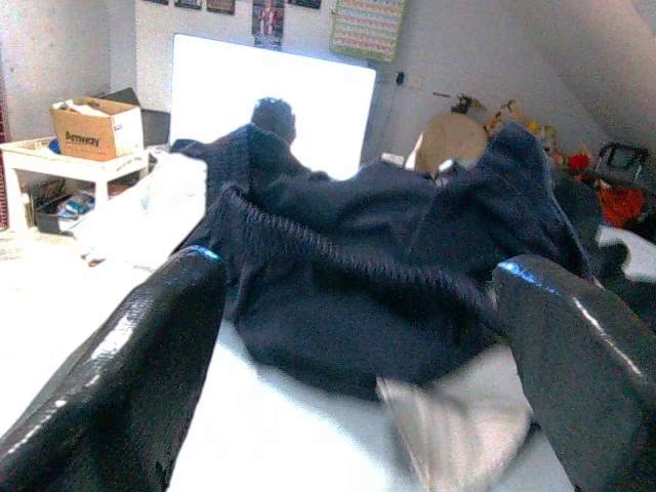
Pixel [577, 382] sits 7.1cm from the camera.
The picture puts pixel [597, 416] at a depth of 6.6cm.
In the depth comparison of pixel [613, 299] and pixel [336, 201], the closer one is pixel [613, 299].
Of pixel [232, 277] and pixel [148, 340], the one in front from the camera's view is pixel [148, 340].
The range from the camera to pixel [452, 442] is 19.9cm.
